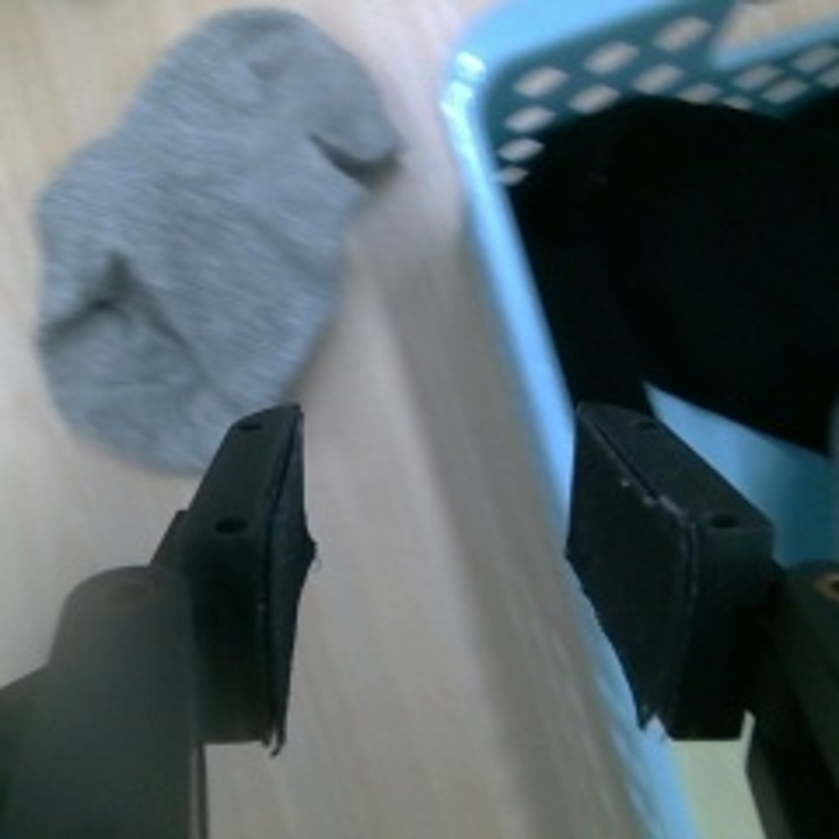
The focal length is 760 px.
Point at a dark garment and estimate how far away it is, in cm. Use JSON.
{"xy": [756, 246], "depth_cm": 20.7}
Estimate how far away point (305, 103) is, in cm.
22.2
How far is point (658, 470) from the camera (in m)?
0.082
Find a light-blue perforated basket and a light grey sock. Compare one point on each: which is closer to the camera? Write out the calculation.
Light-blue perforated basket: at (557, 57), depth ≈ 14.7 cm
Light grey sock: at (197, 208), depth ≈ 20.0 cm
Compare the depths: 14.7 < 20.0
Answer: light-blue perforated basket
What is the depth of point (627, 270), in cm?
20.7
